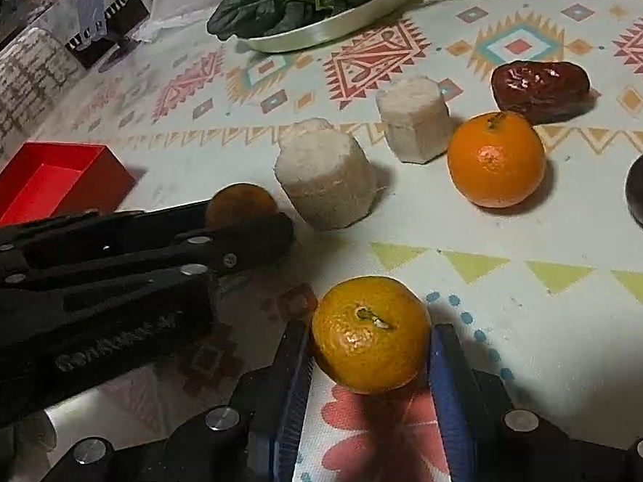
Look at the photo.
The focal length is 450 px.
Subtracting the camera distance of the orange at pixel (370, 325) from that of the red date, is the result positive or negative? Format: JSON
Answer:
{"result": "positive"}
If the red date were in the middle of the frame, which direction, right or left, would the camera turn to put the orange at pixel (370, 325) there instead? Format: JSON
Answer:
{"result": "left"}
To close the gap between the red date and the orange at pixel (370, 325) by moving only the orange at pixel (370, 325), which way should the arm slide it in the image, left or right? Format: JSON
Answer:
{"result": "right"}
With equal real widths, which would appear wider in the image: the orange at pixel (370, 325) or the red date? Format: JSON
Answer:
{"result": "the orange"}
